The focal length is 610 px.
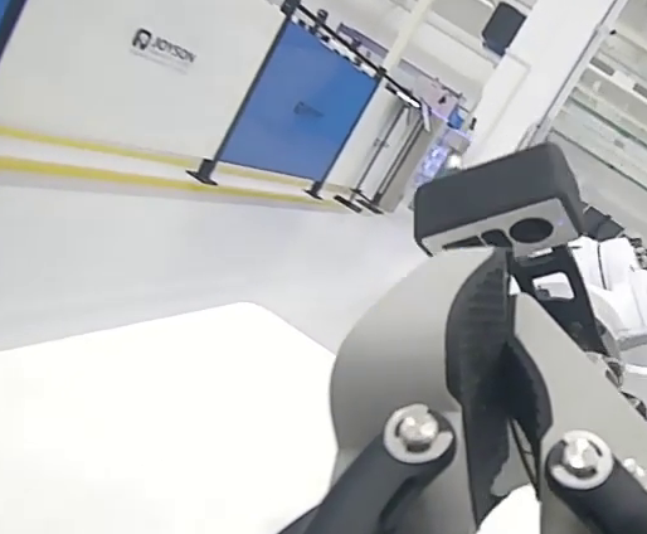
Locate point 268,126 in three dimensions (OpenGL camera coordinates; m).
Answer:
(-0.293, 0.787, -3.626)

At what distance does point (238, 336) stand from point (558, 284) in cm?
50.6

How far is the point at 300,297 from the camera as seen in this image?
266.8cm

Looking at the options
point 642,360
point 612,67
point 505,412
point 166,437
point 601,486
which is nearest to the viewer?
point 601,486

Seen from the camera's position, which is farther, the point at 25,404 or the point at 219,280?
the point at 219,280

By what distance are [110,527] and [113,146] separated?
271.2 cm

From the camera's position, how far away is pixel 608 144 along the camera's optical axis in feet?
16.267

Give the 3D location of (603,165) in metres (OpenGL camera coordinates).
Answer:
(2.432, 0.926, -4.993)

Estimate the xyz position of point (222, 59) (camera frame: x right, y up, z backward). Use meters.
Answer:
(-0.461, 0.973, -3.101)

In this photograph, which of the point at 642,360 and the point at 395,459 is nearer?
the point at 395,459

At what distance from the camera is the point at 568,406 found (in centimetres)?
9.2

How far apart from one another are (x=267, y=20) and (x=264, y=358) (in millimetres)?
2789

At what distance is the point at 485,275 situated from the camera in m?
0.113

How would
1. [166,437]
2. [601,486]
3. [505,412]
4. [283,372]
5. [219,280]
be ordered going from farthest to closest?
1. [219,280]
2. [283,372]
3. [166,437]
4. [505,412]
5. [601,486]

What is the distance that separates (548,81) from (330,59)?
1.318 m

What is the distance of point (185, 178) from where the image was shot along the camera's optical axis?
3.371 meters

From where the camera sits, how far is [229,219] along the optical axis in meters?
3.147

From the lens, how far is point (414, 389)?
0.100 m

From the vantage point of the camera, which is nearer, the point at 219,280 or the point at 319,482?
the point at 319,482

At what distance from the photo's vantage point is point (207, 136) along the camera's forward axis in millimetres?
3328

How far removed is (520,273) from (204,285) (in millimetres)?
2157

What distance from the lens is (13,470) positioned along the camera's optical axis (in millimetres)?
433

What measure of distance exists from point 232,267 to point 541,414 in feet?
8.383
